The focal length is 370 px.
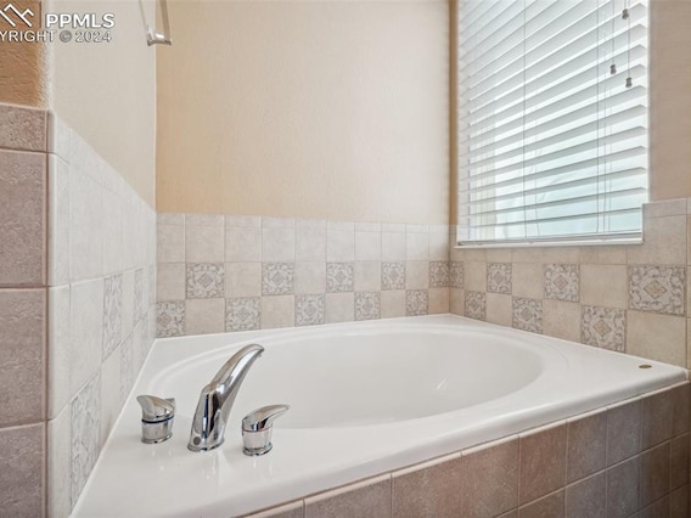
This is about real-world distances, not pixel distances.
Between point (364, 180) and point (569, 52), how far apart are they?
36.9 inches

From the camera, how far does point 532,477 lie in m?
0.73

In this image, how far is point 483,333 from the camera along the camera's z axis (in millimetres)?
1536

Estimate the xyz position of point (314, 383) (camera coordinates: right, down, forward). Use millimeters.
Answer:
(-122, 491, 1478)

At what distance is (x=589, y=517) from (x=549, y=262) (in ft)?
2.89

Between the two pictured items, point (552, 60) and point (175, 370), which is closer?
point (175, 370)

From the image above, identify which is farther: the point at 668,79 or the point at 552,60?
the point at 552,60

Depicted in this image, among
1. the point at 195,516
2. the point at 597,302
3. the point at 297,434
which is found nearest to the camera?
the point at 195,516

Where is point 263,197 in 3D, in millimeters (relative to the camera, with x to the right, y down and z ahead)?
(-346, -259, 1587)

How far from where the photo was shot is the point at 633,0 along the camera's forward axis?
3.91ft

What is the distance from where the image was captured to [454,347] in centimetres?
156

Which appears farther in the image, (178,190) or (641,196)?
(178,190)

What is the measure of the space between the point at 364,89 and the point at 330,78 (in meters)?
0.18

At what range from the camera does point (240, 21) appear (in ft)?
5.06

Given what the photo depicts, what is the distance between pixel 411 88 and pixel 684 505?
188 centimetres

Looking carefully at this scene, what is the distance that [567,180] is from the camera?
4.59 ft

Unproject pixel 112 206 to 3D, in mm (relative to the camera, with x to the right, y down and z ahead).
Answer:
(-431, -98, 700)

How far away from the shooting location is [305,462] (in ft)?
1.85

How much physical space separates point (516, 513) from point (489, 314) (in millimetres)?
1083

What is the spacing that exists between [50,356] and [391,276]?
4.98 feet

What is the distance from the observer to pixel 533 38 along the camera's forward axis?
5.03 ft

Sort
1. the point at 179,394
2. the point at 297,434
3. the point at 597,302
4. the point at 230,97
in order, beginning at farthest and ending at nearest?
the point at 230,97 → the point at 597,302 → the point at 179,394 → the point at 297,434

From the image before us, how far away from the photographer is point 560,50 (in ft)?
4.65
